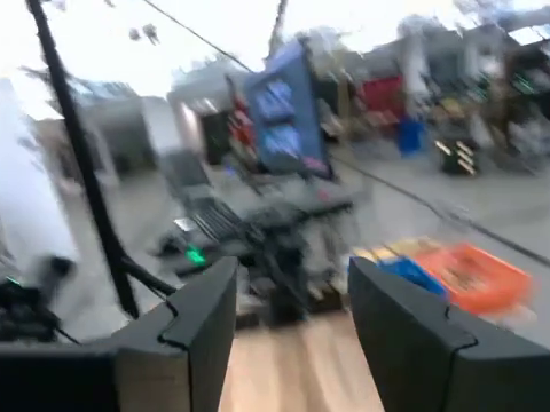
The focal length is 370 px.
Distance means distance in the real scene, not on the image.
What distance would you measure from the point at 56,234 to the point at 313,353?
2997 mm

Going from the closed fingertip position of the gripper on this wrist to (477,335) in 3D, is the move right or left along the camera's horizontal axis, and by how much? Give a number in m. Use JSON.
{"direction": "right", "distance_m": 0.028}

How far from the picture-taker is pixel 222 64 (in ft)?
13.576

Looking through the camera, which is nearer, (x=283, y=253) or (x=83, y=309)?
(x=283, y=253)

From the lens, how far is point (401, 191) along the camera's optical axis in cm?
481.4

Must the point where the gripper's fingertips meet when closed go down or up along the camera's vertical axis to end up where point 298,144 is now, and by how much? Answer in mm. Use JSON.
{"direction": "up", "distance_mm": 234}

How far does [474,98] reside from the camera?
485.9 centimetres

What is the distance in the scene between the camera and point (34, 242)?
114.23 inches

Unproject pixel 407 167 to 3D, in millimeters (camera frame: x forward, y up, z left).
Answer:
(5722, 582, -1997)

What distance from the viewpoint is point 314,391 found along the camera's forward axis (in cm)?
66.4

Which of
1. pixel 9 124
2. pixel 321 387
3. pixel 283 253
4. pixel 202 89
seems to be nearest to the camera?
pixel 321 387

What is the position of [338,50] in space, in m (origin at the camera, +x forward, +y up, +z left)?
(4.761, 1.970, -0.802)

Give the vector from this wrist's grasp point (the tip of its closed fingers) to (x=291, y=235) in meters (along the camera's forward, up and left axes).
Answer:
(0.638, -0.039, -0.026)

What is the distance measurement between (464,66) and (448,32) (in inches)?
18.94

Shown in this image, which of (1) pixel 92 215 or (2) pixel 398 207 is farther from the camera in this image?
(2) pixel 398 207

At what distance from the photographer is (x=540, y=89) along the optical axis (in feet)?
14.530

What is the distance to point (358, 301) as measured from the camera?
9.8 cm

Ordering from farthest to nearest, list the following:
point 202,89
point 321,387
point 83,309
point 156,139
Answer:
point 156,139 > point 202,89 > point 83,309 > point 321,387

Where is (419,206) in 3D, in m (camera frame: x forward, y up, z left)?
(4.133, -0.006, -1.580)

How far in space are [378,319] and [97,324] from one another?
3103 mm

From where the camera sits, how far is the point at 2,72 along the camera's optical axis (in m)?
2.647

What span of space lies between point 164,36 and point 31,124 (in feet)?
5.937

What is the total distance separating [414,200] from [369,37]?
2149mm

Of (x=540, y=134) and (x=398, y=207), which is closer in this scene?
(x=398, y=207)

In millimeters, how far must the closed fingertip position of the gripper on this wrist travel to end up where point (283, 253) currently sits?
642

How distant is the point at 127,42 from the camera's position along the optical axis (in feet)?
12.918

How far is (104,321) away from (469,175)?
15.055 feet
